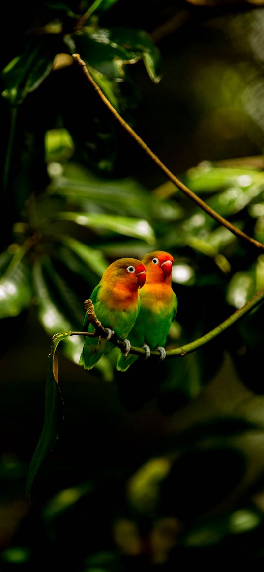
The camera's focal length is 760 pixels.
1. Based on this photo, what's the distance between the lovebird @ column 153, row 309 and the green leaf @ column 48, row 417? (Unit: cm)
16.3
2. What's the overall length of the green leaf @ column 48, row 417? (Unit: cm)
16.2
